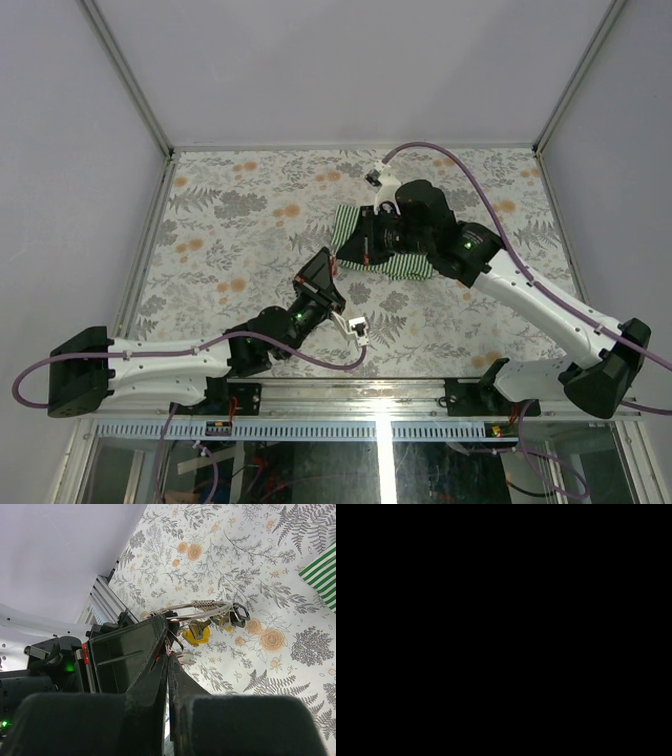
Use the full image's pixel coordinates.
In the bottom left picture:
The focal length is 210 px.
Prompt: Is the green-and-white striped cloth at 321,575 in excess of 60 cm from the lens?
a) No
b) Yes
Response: a

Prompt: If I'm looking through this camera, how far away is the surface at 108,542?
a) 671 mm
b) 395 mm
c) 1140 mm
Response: a

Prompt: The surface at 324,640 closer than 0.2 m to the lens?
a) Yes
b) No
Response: b

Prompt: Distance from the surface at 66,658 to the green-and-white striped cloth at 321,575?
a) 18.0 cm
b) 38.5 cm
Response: b

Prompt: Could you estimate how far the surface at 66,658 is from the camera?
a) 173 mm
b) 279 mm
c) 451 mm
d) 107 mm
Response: b

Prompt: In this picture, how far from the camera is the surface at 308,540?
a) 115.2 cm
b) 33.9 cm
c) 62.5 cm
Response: b

